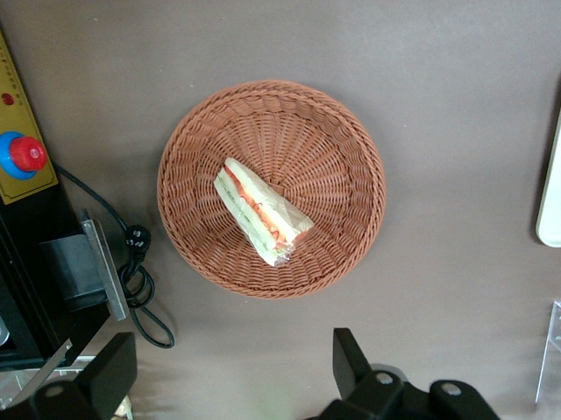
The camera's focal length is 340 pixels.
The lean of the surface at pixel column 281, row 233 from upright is 54°.
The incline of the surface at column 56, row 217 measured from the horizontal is 86°.
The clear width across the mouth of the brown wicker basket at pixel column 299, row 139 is 0.27 metres.
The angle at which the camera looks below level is 71°.
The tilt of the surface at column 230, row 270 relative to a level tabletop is 47°.
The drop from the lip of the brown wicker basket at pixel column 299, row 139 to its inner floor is 0.04 metres.
